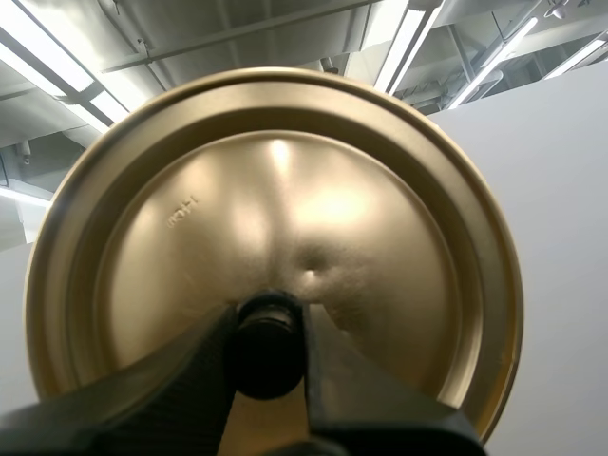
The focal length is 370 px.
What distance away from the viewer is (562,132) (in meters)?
0.380

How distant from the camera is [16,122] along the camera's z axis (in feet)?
5.043

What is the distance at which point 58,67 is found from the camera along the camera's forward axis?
1075mm

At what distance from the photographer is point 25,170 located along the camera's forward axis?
191.7 cm

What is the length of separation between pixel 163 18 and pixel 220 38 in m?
0.212

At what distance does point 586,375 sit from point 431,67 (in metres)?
2.053

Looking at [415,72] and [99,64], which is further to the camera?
[415,72]

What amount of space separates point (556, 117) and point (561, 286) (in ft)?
0.576

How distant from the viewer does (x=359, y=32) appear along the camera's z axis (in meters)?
1.537

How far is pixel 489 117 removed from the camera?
38.3cm

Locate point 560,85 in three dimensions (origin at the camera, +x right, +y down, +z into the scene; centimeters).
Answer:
(26.4, -15.0, 38.6)

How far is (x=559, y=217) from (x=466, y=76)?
79.51 inches

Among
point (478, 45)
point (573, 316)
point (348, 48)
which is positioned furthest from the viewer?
point (478, 45)

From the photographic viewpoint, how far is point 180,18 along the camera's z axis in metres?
1.298

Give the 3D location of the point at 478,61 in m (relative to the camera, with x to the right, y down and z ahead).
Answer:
(0.934, -0.927, 2.045)

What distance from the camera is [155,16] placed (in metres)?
1.268

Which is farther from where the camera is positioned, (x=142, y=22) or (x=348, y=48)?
(x=348, y=48)

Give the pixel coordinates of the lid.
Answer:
(286, 199)
